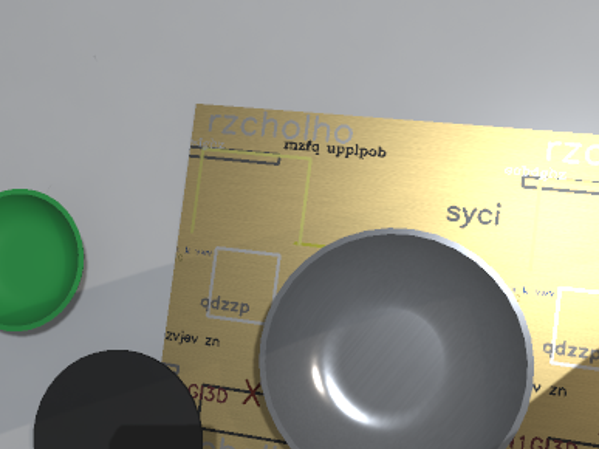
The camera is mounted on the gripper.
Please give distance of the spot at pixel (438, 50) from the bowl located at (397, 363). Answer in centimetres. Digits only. 16.9
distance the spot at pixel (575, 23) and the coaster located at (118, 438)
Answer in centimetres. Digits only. 33.1
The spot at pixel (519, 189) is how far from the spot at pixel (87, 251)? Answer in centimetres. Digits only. 24.1
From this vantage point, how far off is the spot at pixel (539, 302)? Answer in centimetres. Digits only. 36.2
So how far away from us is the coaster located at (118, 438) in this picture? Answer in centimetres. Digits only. 37.5
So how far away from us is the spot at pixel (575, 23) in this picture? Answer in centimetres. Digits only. 38.0
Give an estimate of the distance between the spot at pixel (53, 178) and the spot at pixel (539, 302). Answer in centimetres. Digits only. 28.0
